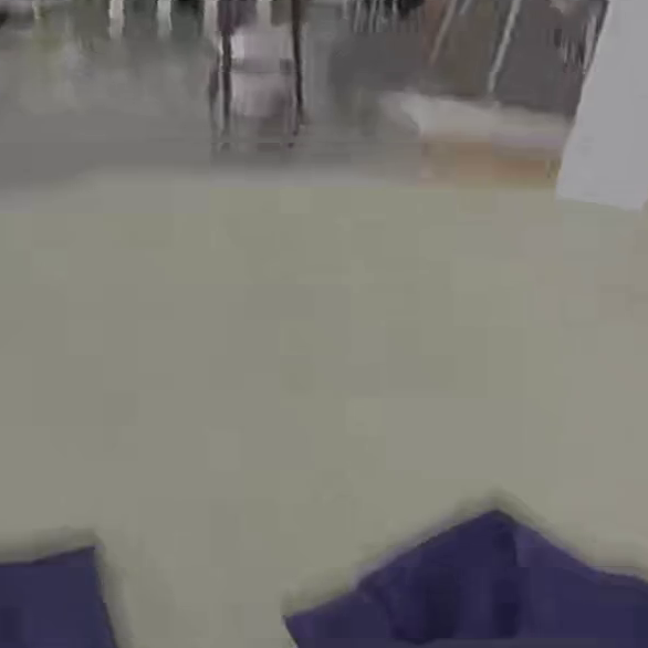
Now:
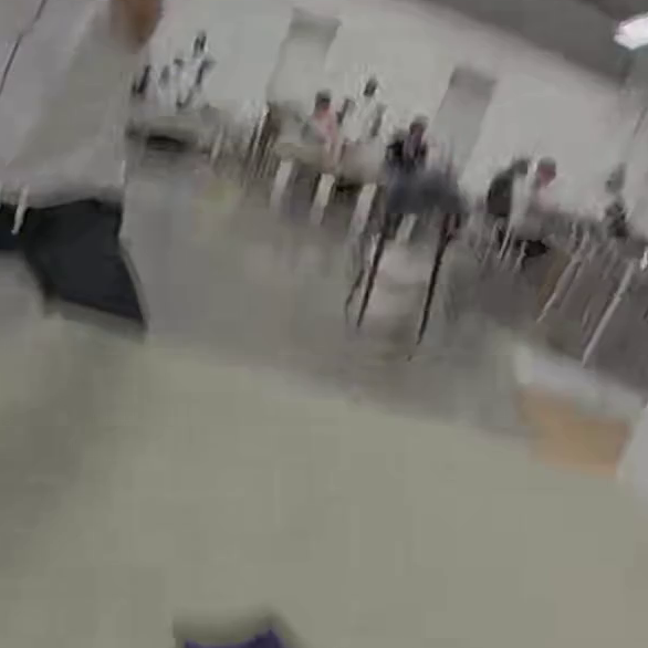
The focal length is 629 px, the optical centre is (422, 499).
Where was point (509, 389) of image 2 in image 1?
[413, 144]
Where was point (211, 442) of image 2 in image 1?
out of view
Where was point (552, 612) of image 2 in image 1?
[494, 372]
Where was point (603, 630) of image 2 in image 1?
[578, 382]
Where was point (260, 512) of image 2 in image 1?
[23, 361]
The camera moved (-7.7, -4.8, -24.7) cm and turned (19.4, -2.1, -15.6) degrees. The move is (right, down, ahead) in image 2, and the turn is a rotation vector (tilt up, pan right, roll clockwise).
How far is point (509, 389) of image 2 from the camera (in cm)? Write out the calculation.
In image 1: (413, 144)
Lens distortion: too large to triangulate
Estimated depth: about 300.4 cm
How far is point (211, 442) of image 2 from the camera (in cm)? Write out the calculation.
In image 1: out of view, so can't triangulate
Estimated depth: about 74.5 cm
